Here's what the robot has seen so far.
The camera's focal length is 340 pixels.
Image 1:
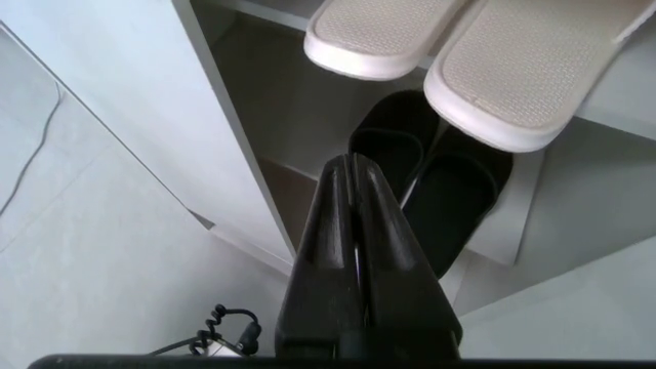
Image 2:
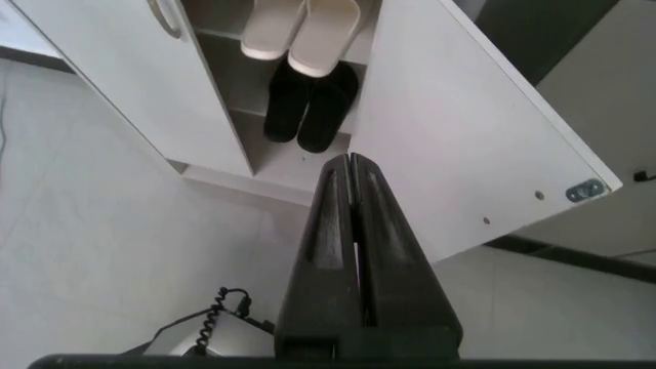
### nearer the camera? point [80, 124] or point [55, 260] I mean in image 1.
I'd say point [55, 260].

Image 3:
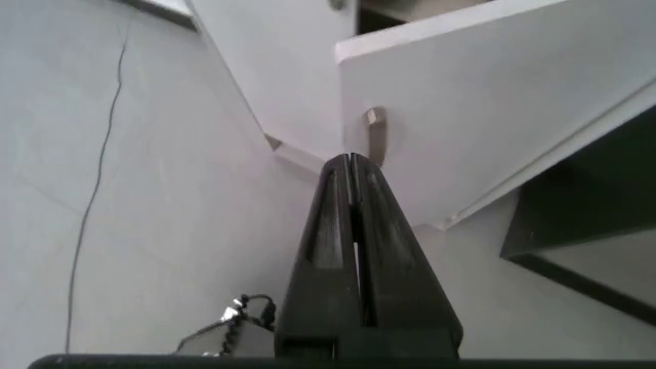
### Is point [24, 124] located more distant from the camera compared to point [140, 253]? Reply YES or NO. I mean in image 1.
YES.

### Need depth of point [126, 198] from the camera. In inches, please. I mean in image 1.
I'd estimate 33 inches.

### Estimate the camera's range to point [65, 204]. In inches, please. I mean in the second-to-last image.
39 inches.

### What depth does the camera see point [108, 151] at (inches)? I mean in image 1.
The depth is 36 inches.

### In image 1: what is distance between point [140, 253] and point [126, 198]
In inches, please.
roughly 7 inches

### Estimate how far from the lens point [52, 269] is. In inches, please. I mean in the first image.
Point [52, 269] sits about 30 inches away.

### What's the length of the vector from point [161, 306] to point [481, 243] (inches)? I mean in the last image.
Roughly 36 inches in a straight line.

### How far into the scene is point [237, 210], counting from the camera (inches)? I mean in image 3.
37 inches.

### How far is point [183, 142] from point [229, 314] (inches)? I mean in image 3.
About 20 inches.

